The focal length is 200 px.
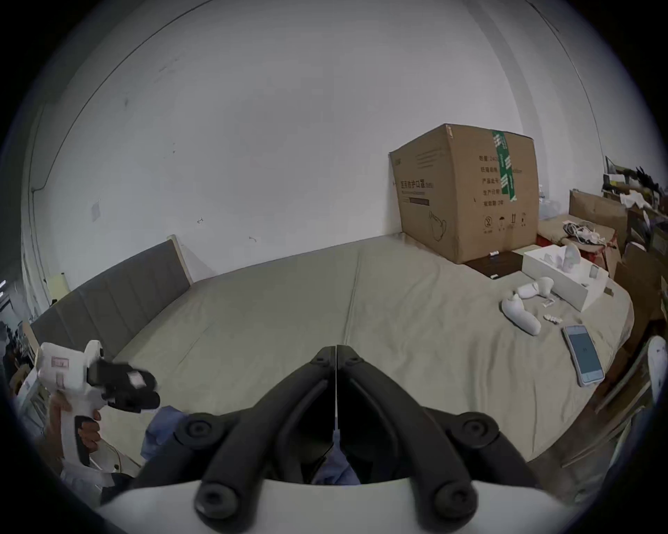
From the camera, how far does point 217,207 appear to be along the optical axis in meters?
1.081

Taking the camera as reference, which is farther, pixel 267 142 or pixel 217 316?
pixel 267 142

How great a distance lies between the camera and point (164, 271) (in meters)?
0.944

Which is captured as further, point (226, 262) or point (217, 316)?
point (226, 262)

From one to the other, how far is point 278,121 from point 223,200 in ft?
1.933

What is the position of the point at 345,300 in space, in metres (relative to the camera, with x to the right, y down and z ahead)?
(0.036, 0.098, 0.585)

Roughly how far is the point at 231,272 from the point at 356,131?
1175 millimetres

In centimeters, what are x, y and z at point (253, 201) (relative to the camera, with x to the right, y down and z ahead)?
(-48.3, -40.1, 109.0)

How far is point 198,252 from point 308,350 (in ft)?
3.934

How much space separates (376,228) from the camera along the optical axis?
3.924 ft

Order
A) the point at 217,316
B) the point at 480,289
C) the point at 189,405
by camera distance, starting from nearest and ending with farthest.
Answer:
the point at 189,405, the point at 480,289, the point at 217,316

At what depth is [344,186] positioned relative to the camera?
109.7 centimetres

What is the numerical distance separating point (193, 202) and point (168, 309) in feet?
2.308

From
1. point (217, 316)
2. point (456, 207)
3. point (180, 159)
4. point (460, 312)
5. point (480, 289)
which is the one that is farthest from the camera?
point (180, 159)

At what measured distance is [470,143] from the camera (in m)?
0.476

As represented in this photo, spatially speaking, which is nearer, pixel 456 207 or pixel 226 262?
pixel 456 207

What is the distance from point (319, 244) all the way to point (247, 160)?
68.4 centimetres

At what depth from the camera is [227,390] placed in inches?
12.94

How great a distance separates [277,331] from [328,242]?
2.582 feet

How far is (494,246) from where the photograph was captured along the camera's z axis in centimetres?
61.2

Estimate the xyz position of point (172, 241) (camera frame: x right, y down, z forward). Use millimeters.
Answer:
(-1126, -179, 1076)

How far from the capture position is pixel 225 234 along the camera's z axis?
114.8cm

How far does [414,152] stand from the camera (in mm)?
734
